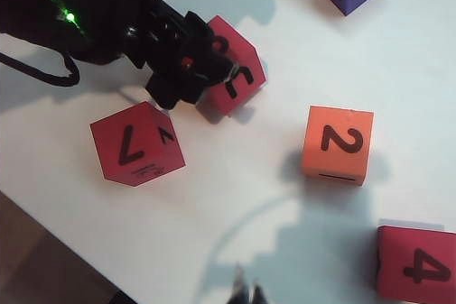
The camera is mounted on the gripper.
- depth to the orange block near <338, 137>: 31.5 cm.
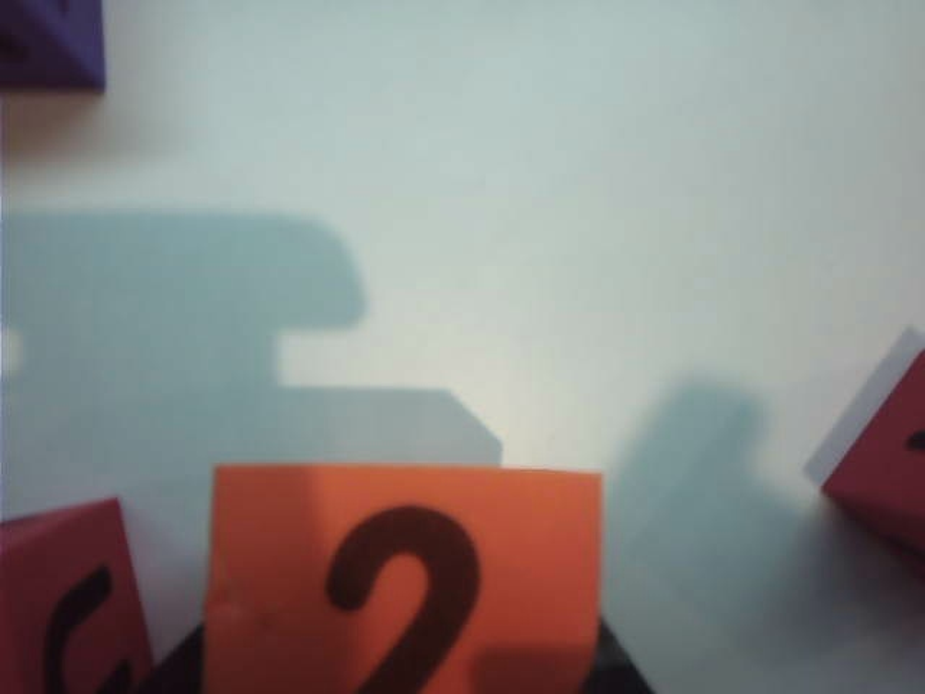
- depth to the red block near <72, 620>: 11.4 cm.
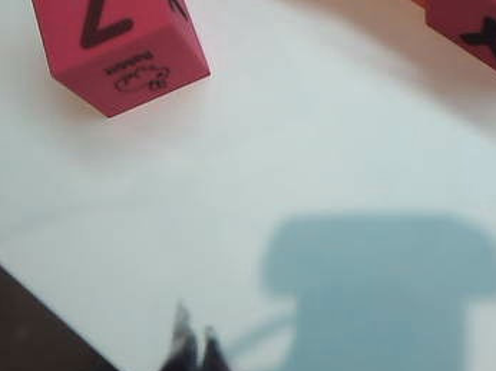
- depth to the red block near <122, 45>: 24.5 cm.
